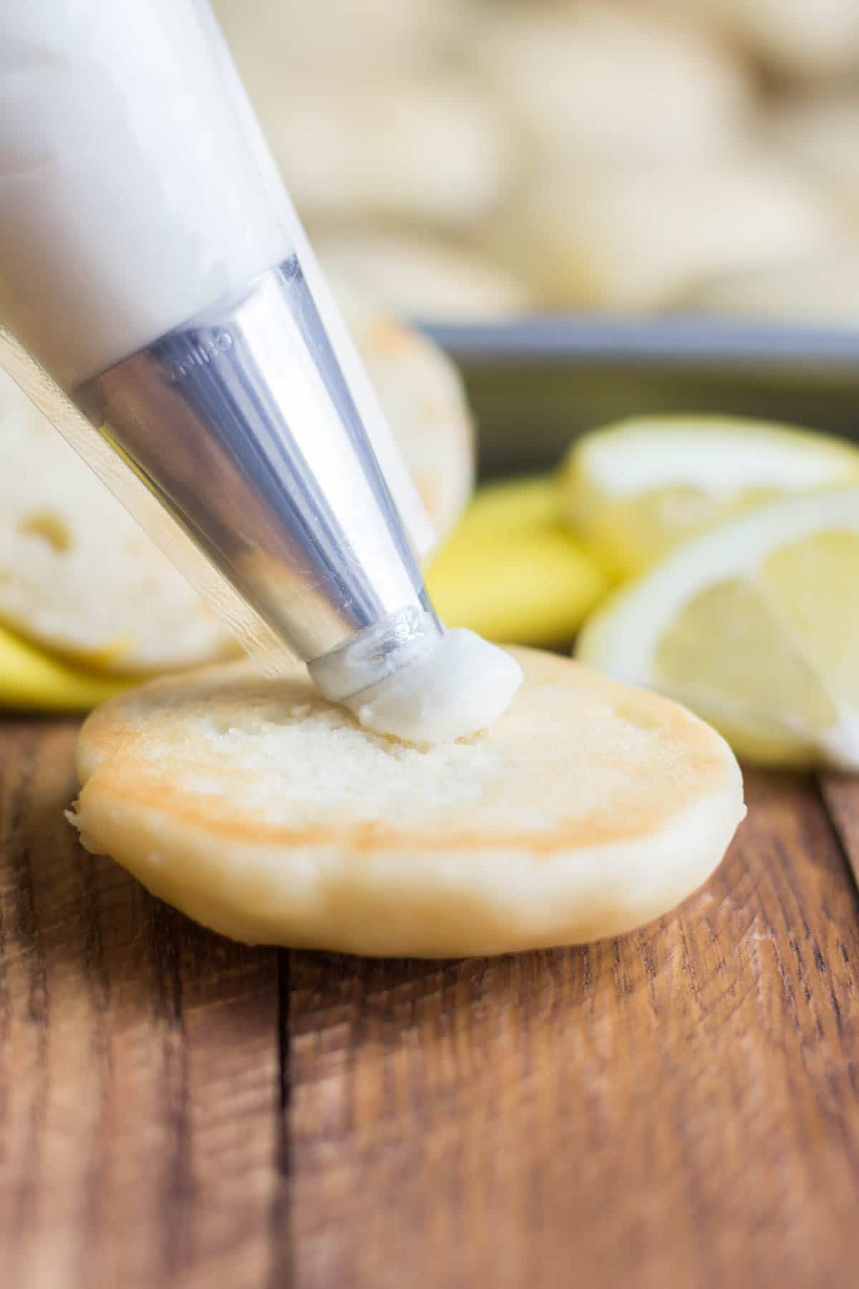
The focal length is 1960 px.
Along the camera's viewing axis, the white frosting dollop is 17.4 cm out.
